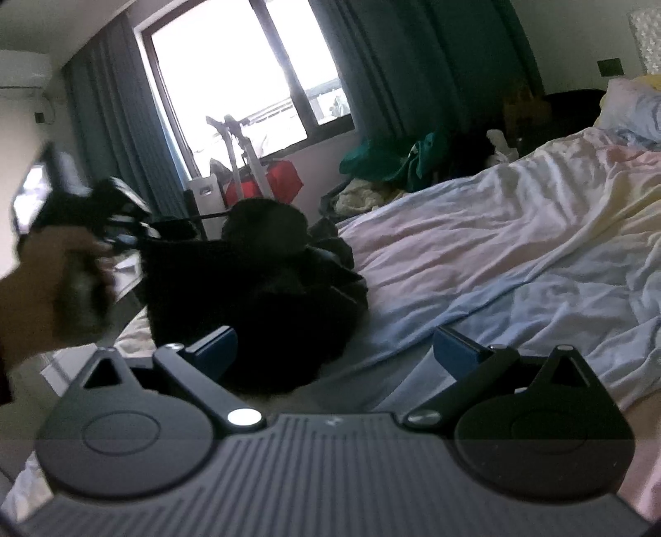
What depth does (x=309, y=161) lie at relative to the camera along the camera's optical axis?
1.775m

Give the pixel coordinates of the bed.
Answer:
(475, 248)

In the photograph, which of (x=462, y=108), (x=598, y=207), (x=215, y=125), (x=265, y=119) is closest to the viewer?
(x=598, y=207)

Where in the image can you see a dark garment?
(265, 281)

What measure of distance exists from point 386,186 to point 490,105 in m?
0.827

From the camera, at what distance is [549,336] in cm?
20.9

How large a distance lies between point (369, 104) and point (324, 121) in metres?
0.375

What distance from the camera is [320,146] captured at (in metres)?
1.765

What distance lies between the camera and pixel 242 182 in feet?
4.449

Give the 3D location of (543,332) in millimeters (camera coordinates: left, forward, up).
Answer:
(-176, 216, -61)

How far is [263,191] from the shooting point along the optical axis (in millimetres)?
1245

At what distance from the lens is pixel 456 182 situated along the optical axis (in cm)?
62.7

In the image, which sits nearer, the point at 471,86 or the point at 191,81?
the point at 471,86

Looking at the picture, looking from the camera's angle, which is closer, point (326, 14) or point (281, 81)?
point (326, 14)

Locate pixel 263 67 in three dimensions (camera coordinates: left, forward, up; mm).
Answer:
(484, 1705, 1276)

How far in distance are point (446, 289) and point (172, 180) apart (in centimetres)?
192.1

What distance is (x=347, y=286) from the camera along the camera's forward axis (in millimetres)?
379

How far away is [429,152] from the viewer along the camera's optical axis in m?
1.233

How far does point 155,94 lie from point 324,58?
1179mm
